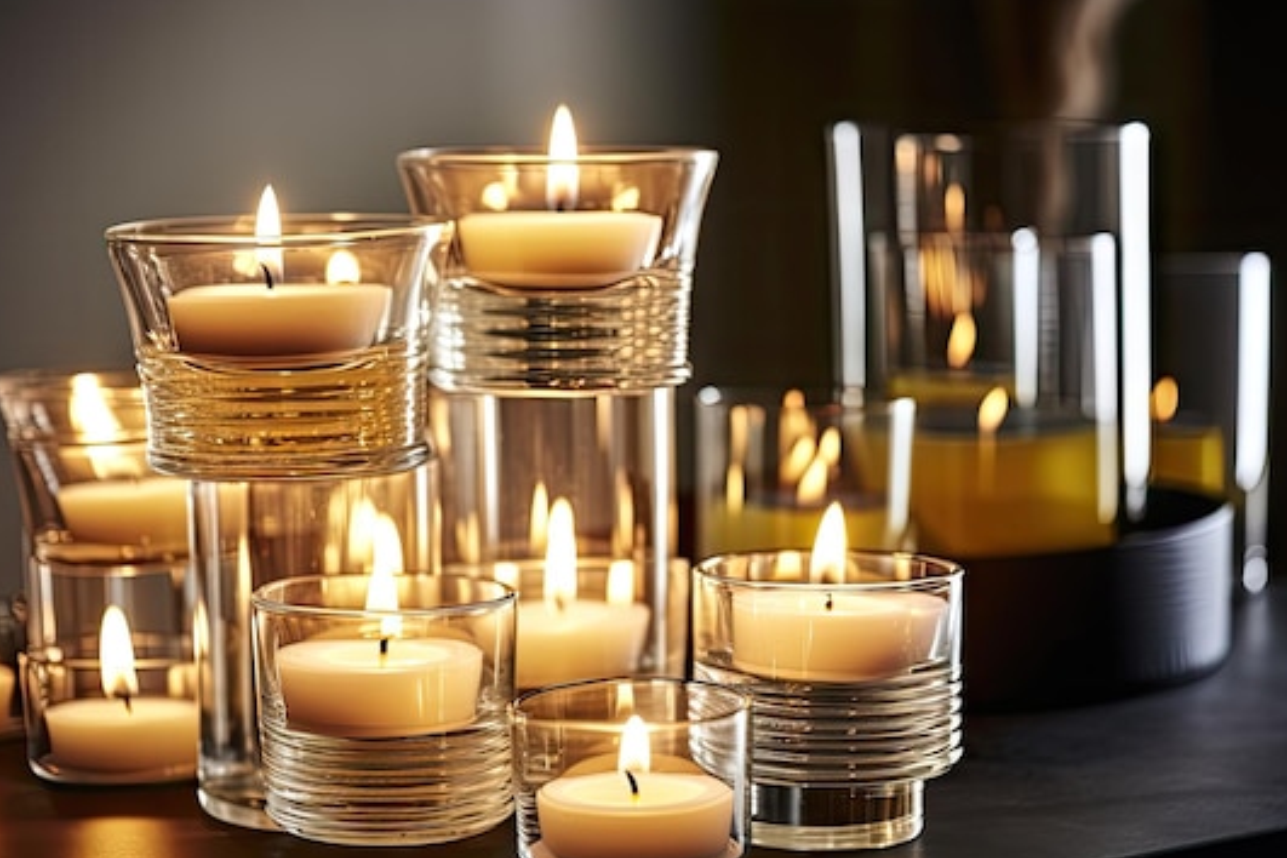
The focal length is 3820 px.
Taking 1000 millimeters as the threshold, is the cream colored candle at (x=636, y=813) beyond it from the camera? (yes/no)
no
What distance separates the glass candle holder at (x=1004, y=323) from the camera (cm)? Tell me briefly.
The depth of the glass candle holder at (x=1004, y=323) is 87.6 centimeters.
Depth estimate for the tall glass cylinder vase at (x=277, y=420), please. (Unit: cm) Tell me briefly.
From the lens, the tall glass cylinder vase at (x=277, y=420) is about 71.6 centimeters away.
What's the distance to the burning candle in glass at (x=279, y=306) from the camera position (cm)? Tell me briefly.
The camera sees the burning candle in glass at (x=279, y=306) at a depth of 70.8 centimeters.
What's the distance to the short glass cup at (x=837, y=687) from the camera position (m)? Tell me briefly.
The short glass cup at (x=837, y=687) sits 0.714 meters from the camera.
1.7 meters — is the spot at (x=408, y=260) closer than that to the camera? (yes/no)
yes
